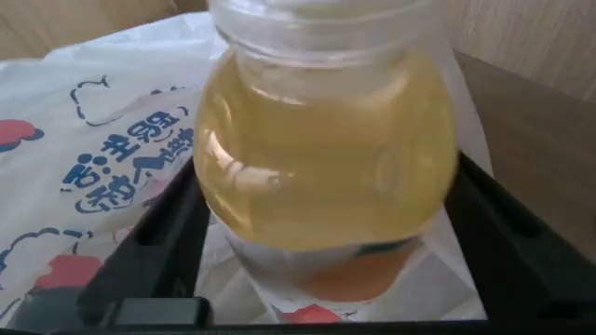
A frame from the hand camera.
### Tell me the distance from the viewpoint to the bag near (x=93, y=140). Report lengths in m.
0.202 meters

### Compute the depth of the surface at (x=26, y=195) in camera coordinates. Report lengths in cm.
19.5 centimeters

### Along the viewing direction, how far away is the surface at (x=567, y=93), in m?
0.235 meters

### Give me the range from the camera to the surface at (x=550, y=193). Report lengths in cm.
19.2 centimeters

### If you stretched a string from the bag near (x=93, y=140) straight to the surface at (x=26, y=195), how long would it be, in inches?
2.1 inches

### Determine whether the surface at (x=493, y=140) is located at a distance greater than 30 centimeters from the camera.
no

